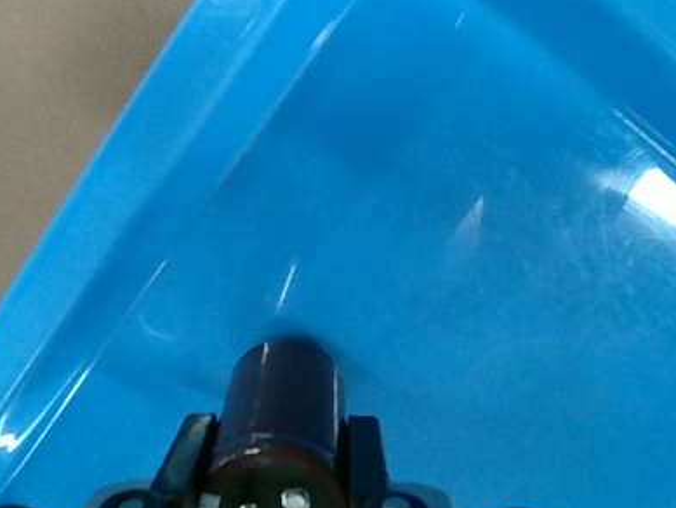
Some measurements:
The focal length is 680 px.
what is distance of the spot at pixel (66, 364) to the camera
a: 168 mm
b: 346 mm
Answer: a: 168 mm
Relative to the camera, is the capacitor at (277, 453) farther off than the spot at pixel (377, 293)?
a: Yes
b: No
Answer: b: No
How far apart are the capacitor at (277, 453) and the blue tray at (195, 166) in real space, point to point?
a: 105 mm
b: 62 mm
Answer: b: 62 mm
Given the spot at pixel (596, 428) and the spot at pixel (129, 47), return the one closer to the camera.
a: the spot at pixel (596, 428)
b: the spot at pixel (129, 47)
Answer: b: the spot at pixel (129, 47)
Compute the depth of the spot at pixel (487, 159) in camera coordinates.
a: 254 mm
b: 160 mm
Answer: b: 160 mm
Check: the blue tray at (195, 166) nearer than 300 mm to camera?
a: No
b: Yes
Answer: b: Yes
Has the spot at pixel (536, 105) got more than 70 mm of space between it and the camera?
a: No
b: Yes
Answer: b: Yes
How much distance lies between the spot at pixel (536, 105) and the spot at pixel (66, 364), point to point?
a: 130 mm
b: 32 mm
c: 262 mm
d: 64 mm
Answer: a: 130 mm
